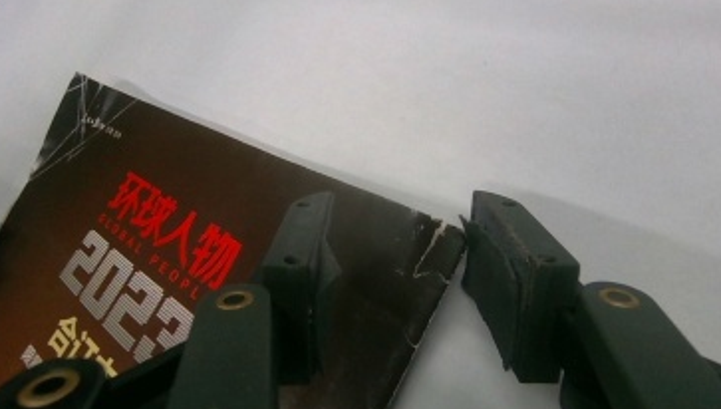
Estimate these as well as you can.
which is deeper the point at (632, 139) or the point at (507, 306) The point at (632, 139)
what is distance of the point at (356, 136) to the camera 14.4 centimeters
Estimate how far from the lens the point at (269, 143) is. 16.0 centimeters
Is the point at (179, 324) further back in the scene than the point at (203, 163)? No
Compute the depth of the point at (255, 300) in camera coordinates. 6.9 centimeters
